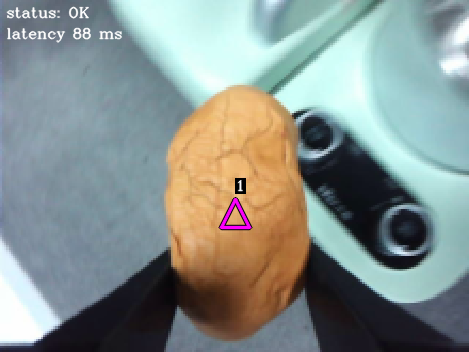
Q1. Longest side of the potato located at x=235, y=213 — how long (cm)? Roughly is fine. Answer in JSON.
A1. {"answer_cm": 8}

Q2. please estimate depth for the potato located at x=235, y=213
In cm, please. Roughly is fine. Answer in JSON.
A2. {"answer_cm": 10}

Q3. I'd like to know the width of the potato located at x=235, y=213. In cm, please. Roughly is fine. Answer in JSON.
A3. {"answer_cm": 4}

